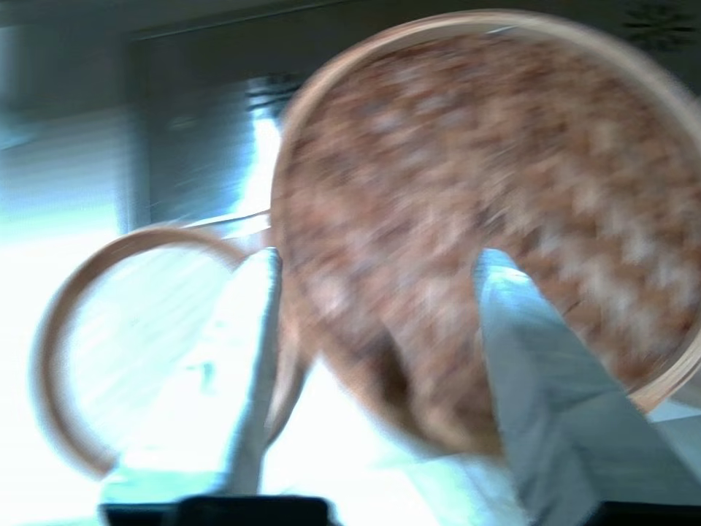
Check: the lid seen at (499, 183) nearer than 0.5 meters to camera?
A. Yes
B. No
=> A.
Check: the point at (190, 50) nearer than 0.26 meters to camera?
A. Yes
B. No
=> B.
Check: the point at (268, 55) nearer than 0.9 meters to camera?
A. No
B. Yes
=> B.
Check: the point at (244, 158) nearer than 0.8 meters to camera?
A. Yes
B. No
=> A.
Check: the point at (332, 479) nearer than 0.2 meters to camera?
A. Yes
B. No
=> B.
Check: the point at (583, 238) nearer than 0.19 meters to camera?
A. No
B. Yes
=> A.
